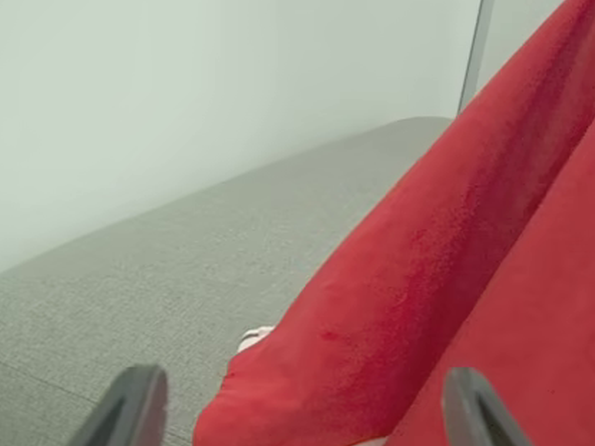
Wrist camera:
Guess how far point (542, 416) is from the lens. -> ~0.217 metres
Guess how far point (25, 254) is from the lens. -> ~0.652 metres
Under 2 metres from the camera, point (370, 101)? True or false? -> true
